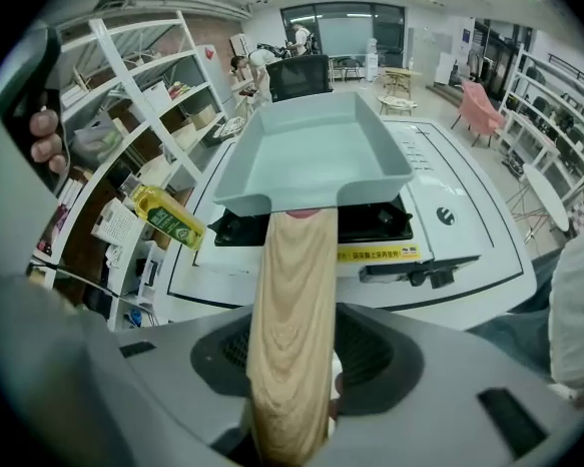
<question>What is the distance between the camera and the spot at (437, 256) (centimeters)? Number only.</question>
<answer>10.3</answer>
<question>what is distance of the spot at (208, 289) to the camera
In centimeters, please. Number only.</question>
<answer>23.8</answer>
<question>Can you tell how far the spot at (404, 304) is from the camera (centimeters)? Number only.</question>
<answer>15.6</answer>
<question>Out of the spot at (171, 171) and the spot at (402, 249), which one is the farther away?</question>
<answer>spot at (171, 171)</answer>
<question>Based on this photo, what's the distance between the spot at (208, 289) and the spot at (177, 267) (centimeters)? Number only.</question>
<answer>10.9</answer>
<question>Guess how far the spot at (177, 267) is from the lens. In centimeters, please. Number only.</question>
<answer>28.0</answer>
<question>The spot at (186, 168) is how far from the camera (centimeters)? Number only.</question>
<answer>119.1</answer>
